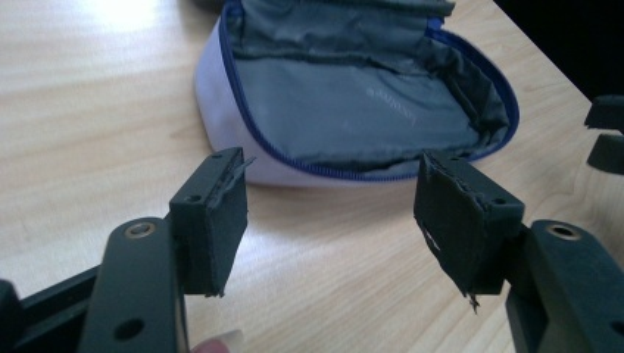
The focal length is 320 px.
which farther point (x=529, y=184) vs point (x=71, y=216):
point (x=529, y=184)
lens-to-point (x=255, y=261) distance (meters):
0.157
point (x=203, y=241) distance from lens (meters):
0.076
measured depth of point (x=305, y=283) (meters):
0.160
direct distance point (x=203, y=241)–point (x=255, y=261) (meters):
0.085
